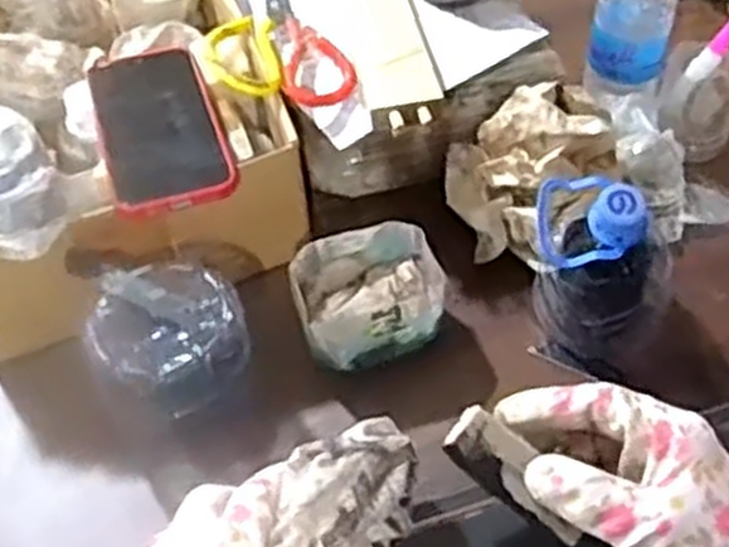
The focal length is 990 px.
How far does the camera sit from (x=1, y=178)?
0.64 meters

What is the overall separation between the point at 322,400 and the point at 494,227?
179 mm

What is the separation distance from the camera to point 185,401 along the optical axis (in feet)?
2.03

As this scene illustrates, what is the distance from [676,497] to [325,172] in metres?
0.48

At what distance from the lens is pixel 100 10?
0.85m

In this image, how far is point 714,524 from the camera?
38.0cm

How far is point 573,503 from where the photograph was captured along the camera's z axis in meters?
0.39

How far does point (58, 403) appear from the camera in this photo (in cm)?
71.5

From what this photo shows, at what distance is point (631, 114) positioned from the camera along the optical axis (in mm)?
793

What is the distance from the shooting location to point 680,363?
69.8 cm

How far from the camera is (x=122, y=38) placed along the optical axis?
0.82 metres

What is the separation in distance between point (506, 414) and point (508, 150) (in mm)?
352

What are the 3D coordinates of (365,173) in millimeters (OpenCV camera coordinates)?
(5, -82, 801)

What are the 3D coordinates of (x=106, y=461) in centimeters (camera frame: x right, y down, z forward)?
(-16.4, 12.2, 69.4)

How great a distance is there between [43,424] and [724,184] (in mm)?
553

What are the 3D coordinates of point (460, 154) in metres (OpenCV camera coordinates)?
(0.078, -0.094, 0.767)
